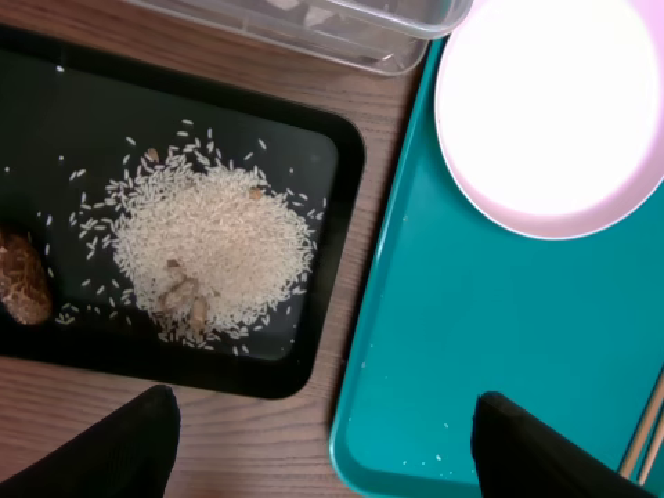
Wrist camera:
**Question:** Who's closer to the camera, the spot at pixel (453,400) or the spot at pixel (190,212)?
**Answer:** The spot at pixel (190,212).

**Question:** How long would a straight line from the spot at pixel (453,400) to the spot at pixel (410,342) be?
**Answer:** 6.2 centimeters.

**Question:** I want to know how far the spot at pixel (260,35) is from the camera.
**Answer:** 28.5 centimeters.

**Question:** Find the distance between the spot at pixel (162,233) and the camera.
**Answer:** 29.8 centimeters.

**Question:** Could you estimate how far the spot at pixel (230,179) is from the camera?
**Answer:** 29.9 centimeters.

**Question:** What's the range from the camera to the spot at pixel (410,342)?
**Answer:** 34.1 centimeters.

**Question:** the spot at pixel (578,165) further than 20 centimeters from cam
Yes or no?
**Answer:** Yes.

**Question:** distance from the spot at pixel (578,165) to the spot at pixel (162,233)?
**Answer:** 30.1 centimeters.

